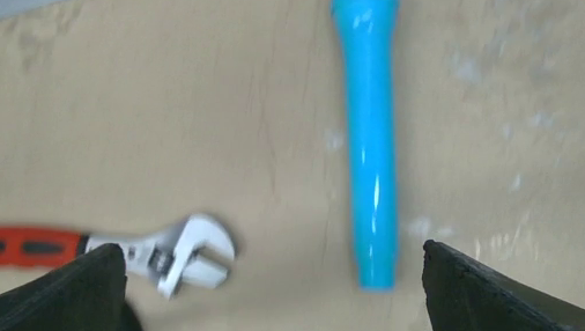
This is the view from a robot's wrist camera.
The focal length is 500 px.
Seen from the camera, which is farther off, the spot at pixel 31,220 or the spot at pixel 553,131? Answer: The spot at pixel 31,220
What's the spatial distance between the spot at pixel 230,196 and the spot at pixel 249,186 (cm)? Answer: 1.6 cm
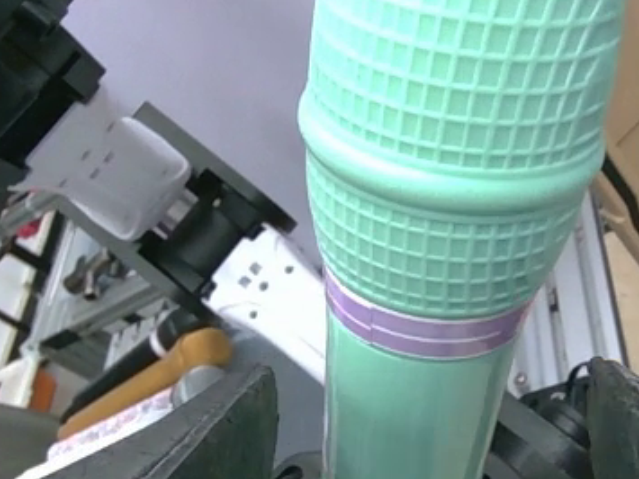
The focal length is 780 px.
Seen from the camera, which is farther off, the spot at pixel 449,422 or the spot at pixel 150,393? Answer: The spot at pixel 150,393
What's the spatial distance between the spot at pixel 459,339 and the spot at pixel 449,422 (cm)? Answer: 2.0 cm
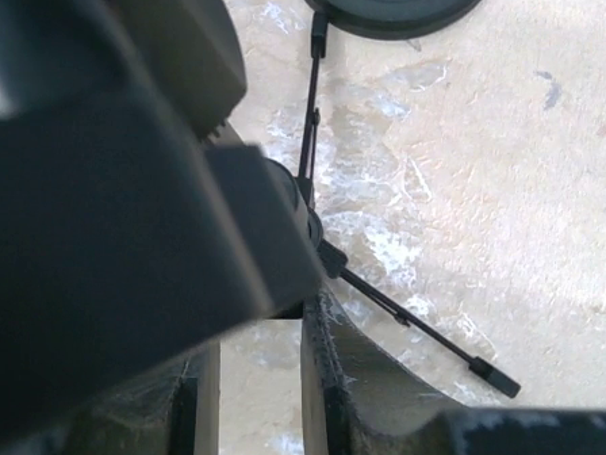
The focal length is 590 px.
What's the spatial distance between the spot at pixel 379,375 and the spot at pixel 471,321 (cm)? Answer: 20.3 cm
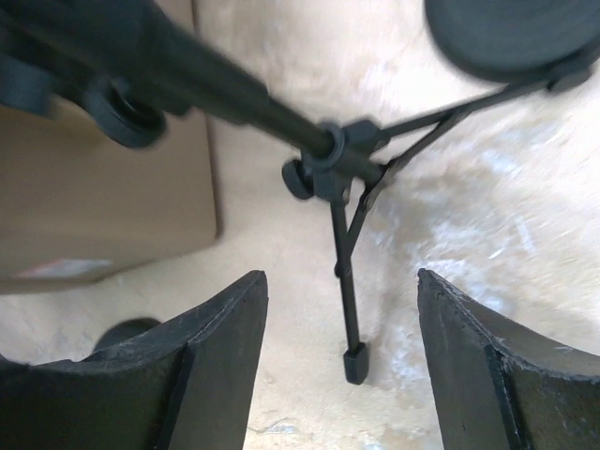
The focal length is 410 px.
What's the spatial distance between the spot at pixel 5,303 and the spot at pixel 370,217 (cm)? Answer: 43.7 cm
